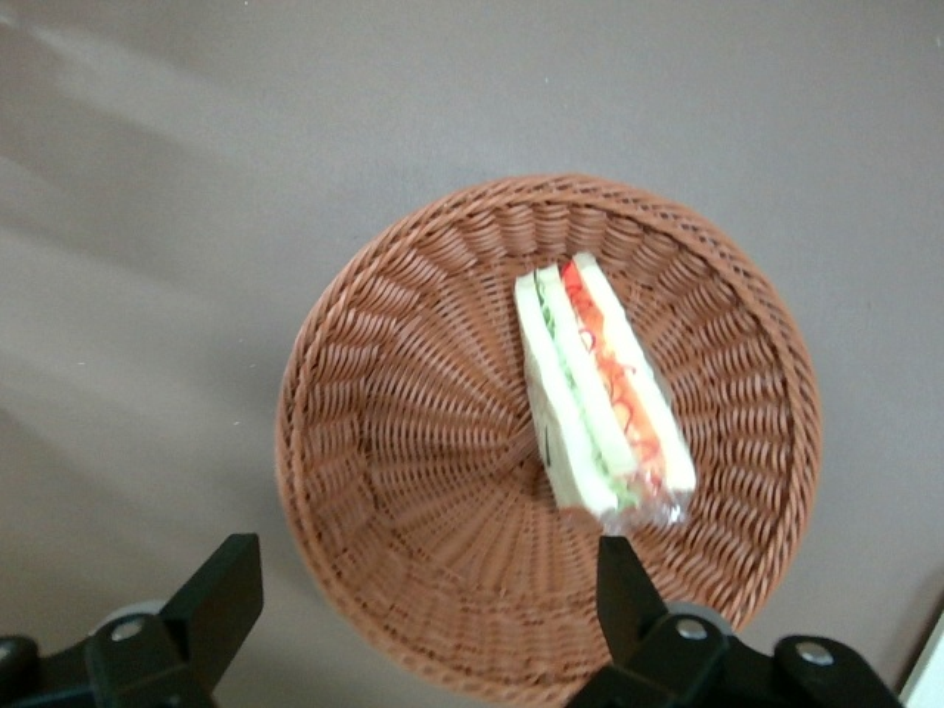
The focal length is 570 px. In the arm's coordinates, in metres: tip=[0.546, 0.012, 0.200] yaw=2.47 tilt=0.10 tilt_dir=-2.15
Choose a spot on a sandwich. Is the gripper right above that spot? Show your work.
Sandwich: at (611, 443)
Spot straight below the gripper: (457, 428)
Gap right in the picture ≈ 0.069 m
Gap up in the picture ≈ 0.013 m, ignoring height (the point only appears below the landing spot because of the viewpoint)
Picture right, in the arm's axes = (cos(yaw), sin(yaw)) = (cos(2.47), sin(2.47)) = (-0.783, 0.622)
Picture up, in the arm's axes = (-sin(yaw), cos(yaw)) = (-0.622, -0.783)
Move = gap right × picture right + gap up × picture up = 0.069 × (-0.783, 0.622) + 0.013 × (-0.622, -0.783) = (-0.062, 0.033) m
Goal = tip + move = (0.546, 0.012) + (-0.062, 0.033) = (0.484, 0.045) m
Length of the move = √((-0.062)² + 0.033²) = 0.070 m
Lined up (within 0.02 m)? 0.070 ≥ 0.02, so no
